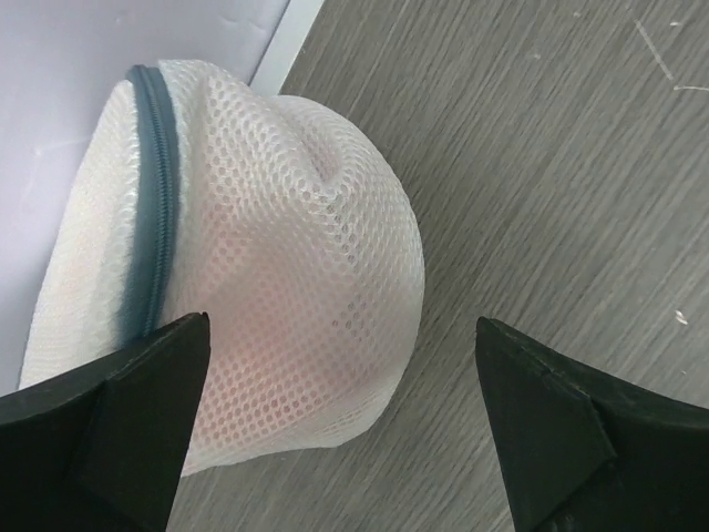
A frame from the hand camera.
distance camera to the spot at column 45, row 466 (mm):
68
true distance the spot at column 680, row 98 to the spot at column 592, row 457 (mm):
163
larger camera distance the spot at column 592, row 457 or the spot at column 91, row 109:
spot at column 91, row 109
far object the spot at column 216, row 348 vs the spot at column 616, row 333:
spot at column 616, row 333
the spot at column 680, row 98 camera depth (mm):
181
